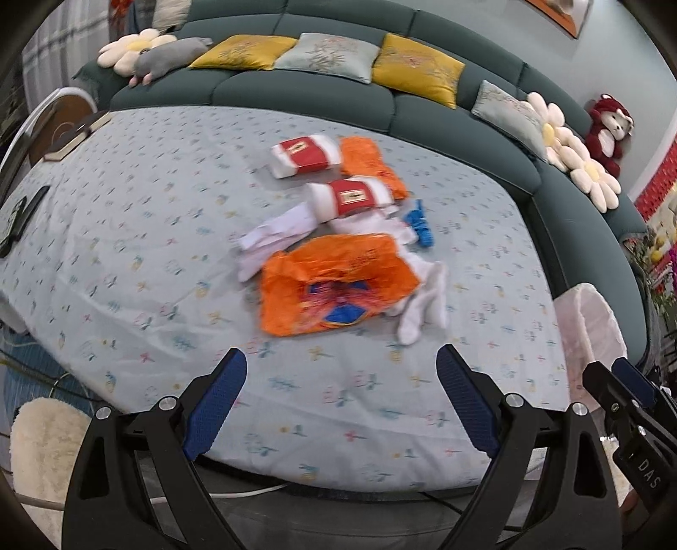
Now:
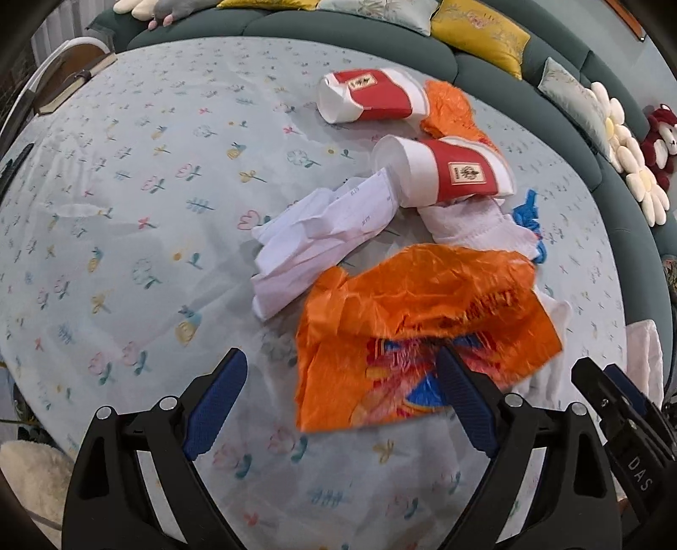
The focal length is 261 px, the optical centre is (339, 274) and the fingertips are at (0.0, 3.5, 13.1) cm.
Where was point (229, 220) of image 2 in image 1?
[223, 237]
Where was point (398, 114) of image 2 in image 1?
[321, 166]
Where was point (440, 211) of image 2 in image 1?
[341, 221]
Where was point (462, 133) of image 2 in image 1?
[366, 171]
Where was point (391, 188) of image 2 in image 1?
[310, 212]
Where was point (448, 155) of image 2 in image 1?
[341, 188]
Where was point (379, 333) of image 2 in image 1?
[301, 278]
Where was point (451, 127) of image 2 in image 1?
[359, 168]
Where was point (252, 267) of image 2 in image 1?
[237, 259]
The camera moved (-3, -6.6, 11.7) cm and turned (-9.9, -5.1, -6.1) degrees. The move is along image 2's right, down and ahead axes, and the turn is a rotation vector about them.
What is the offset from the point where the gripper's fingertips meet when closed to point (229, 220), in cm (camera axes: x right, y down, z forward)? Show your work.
In image 1: (223, 237)
Lens distortion: small
Without the rotation = (223, 237) rotated by (9.9, 5.1, 6.1) degrees = (252, 180)
Parallax in y = 180 - 220 = -40 px
Pixels from centre = 180 - 274 = -94 px
Depth = (focal length * move down - pixels from centre * move ahead) / parallax = (261 * (-6.6) - (-94) * 11.7) / (-40) = (-1722.6 - (-1099.8)) / (-40) = -622.8 / (-40) = 15.6 cm
Right of the camera ≈ -7.1 cm
Down from the camera ≈ -3.5 cm
Offset = (right, down, depth) - fingertips = (-7.1, -3.5, 15.6) - (0.0, 3.5, 13.1) = (-7.1, -7.0, 2.5) cm
Is that point where the fingertips would close? no
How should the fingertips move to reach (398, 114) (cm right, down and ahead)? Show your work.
In image 1: (321, 166)
Lens distortion: too large to triangulate
Depth by eye ≈ 19.5 cm
Right of the camera ≈ 5.2 cm
Down from the camera ≈ -14.1 cm
Offset = (right, down, depth) - fingertips = (5.2, -14.1, 19.5) - (0.0, 3.5, 13.1) = (5.2, -17.6, 6.4) cm
Is that point where the fingertips would close? no
